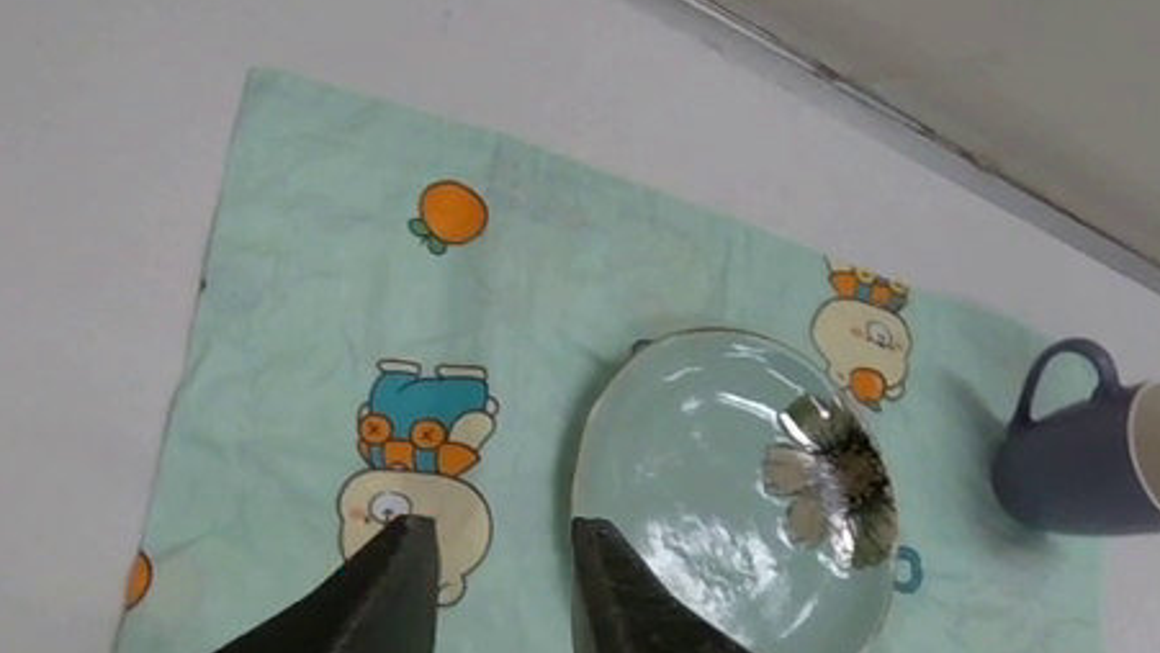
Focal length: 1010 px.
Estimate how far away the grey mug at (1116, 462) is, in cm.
56.7
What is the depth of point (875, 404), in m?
0.589
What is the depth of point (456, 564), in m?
0.468
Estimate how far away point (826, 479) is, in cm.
55.3
